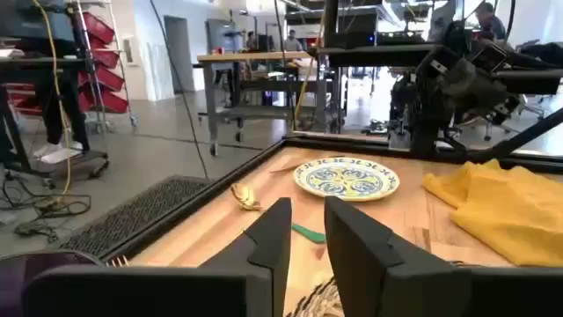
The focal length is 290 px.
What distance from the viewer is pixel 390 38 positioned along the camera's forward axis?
0.968 metres

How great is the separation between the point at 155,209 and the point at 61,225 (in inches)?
58.32

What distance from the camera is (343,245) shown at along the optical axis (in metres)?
0.081

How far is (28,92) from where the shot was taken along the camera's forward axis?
392.0 centimetres

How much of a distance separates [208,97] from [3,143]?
174.5 cm

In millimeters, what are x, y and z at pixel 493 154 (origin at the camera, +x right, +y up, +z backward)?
(479, 15, -646)

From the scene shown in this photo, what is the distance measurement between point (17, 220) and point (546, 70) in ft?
9.178

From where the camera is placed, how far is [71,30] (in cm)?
240.8

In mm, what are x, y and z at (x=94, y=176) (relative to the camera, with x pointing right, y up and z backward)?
(-1702, -137, -2540)

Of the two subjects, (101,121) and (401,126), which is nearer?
(401,126)

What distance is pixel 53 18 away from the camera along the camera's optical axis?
225.5 cm

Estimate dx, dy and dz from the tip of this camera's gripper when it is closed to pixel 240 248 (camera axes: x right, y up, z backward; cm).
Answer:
(-2.0, -0.1, 4.4)

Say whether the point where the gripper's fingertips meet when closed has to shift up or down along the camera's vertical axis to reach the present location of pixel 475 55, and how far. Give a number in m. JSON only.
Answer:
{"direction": "up", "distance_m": 0.209}

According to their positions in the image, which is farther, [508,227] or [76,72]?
[76,72]

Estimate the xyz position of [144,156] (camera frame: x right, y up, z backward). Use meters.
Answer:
(-1.494, 0.054, -3.049)

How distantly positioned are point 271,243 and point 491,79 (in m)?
0.586

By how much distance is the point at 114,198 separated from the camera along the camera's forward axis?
2154 mm

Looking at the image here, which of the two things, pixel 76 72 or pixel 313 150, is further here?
pixel 76 72

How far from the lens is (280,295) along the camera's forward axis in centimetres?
6.5

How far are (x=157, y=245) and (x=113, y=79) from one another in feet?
14.813

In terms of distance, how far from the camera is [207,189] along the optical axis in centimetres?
53.0

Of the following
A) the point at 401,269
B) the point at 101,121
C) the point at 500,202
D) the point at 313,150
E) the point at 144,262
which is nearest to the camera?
the point at 401,269

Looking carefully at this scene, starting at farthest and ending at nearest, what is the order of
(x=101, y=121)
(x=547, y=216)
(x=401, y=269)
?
(x=101, y=121)
(x=547, y=216)
(x=401, y=269)

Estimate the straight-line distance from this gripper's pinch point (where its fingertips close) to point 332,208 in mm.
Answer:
18

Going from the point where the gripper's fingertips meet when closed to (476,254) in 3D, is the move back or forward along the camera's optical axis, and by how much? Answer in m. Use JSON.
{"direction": "forward", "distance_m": 0.249}

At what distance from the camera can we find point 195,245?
1.293ft

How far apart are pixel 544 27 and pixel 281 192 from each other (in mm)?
5037
